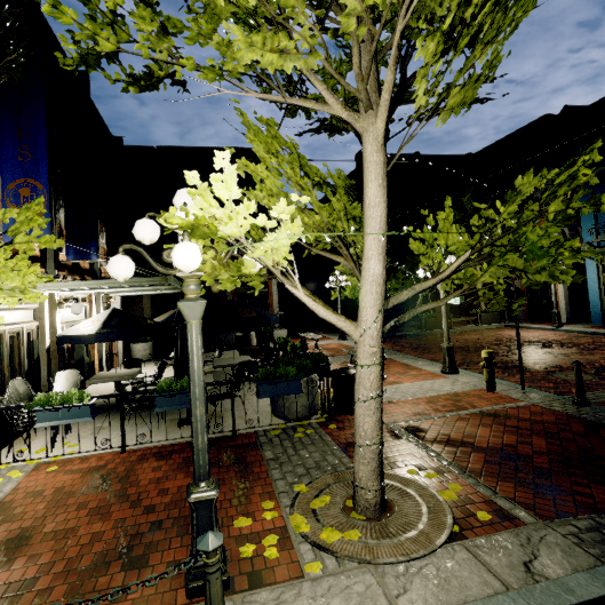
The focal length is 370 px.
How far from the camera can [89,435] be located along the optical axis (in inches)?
296

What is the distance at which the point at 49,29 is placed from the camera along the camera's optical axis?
27.9ft

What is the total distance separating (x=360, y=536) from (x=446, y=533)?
89 centimetres

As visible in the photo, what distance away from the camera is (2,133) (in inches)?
243

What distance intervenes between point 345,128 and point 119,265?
3.49m

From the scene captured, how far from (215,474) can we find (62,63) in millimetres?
5588

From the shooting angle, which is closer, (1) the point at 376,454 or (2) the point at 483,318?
(1) the point at 376,454

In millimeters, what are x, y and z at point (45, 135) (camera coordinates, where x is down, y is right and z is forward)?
(-3095, -4769, 6353)

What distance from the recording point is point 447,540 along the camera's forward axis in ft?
13.0

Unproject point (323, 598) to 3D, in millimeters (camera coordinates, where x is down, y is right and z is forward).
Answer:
(2514, 164, 3310)

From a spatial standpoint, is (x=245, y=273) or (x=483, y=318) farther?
(x=483, y=318)

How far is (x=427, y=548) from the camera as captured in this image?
12.7 feet

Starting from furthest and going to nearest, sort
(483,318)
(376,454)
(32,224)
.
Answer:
(483,318) → (32,224) → (376,454)

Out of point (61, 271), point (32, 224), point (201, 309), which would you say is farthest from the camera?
point (61, 271)

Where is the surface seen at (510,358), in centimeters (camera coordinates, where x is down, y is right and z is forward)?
(191, 723, 1332)

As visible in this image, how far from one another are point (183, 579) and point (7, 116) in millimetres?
7795

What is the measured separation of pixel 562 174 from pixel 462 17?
2.06m

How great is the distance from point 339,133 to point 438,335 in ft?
56.8

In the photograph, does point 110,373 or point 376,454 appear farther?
point 110,373

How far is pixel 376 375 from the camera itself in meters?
4.16

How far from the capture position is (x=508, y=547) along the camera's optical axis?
385 cm

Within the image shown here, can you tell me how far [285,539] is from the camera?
4134mm

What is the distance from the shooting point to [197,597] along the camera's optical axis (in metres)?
3.36
